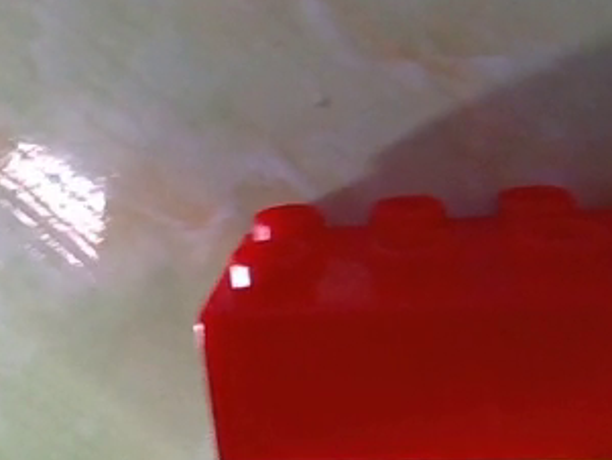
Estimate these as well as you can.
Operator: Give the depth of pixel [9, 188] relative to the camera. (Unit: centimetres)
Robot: 11.9
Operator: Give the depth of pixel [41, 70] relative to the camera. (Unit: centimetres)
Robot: 11.3
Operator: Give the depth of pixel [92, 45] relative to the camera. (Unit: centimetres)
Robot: 11.1
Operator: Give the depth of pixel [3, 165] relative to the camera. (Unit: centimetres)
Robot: 11.8
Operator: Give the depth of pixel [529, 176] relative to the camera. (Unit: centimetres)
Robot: 11.1
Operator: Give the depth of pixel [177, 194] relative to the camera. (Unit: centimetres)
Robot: 11.7
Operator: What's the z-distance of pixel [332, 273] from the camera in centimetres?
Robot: 9.3
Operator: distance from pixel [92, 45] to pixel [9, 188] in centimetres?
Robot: 2.6
